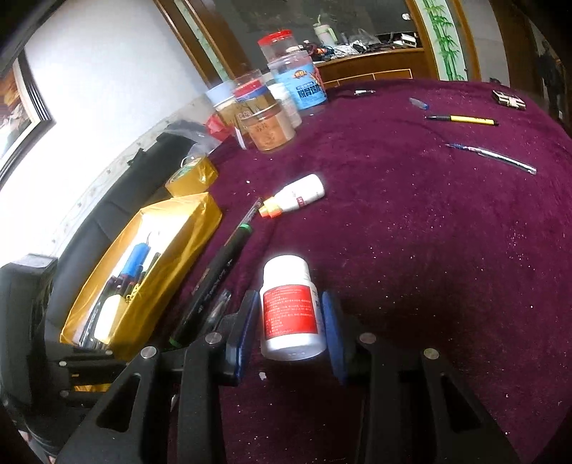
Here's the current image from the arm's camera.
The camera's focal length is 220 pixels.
Question: Range to the white pill bottle at (290, 307) in mm?
Answer: 104 millimeters

Question: Along the viewing direction, how far away is the spot at (233, 389) in mm?
Answer: 131 millimeters

Question: The spot at (322, 109) nearer to the lens than the spot at (329, 287)? Answer yes or no.
Answer: no

Question: How far back from the lens is the spot at (122, 127) in mm?
Answer: 1050 millimeters

Question: What distance separates the spot at (302, 346) from the camera in mm?
Answer: 93 millimeters

Question: Estimate the true distance between the white pill bottle at (290, 307) and the spot at (233, 389). Give it in mm.
Answer: 91 millimeters

Question: Give the depth of the spot at (464, 304) relative to the camera. Give it in mm.
Answer: 105 millimeters

